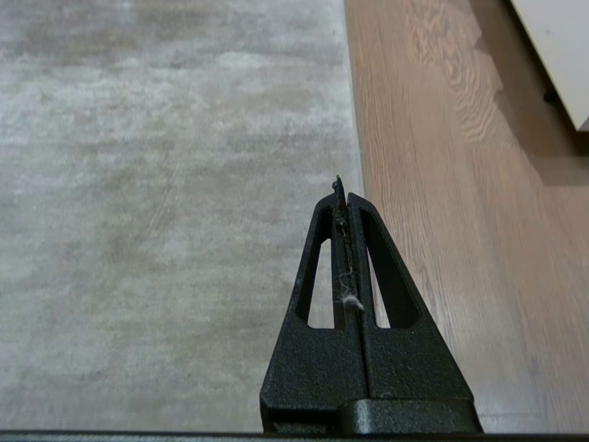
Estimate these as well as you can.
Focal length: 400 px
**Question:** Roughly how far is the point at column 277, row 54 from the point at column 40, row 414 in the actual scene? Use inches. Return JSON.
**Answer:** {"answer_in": 39.8}

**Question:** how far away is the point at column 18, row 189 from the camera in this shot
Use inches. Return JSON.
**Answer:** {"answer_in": 36.3}

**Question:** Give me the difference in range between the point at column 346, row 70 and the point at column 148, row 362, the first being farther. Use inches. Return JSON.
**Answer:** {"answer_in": 15.4}

